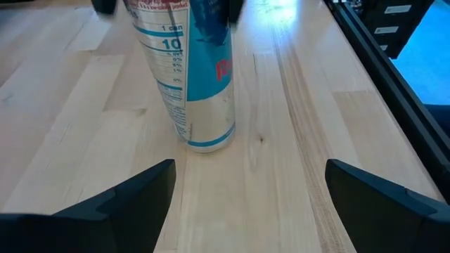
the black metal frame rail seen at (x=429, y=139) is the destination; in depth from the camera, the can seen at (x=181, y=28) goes farther
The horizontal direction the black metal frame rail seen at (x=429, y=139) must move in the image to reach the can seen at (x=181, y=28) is left.
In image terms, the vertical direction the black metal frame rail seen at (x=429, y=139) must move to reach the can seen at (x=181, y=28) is up.
